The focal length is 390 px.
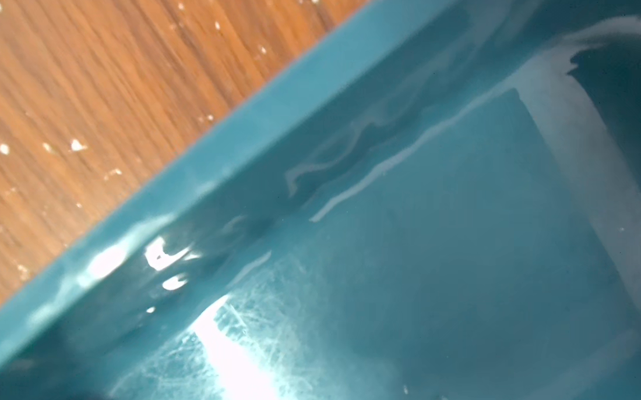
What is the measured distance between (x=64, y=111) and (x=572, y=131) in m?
0.146

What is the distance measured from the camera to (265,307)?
0.379 ft

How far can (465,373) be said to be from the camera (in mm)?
115

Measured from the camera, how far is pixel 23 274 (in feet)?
0.397

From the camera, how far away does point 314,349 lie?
11.6 centimetres

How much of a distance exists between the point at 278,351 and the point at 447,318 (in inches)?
2.07

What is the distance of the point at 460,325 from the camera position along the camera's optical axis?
0.115 metres

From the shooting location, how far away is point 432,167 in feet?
0.372

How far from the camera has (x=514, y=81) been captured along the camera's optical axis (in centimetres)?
11.1

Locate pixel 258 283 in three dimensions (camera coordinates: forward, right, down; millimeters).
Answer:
(115, -18, 24)

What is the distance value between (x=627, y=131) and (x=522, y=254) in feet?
0.144

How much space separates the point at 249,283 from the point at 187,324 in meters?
0.022

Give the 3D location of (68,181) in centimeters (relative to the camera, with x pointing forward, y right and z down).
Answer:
(12.0, -7.3, -0.4)

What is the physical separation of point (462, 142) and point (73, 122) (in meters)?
0.112

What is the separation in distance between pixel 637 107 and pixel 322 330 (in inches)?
4.31

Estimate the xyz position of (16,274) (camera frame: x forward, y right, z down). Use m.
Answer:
(0.121, -0.090, 0.021)

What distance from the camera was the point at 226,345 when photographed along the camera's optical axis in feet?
0.380

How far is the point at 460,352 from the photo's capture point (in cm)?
11.5
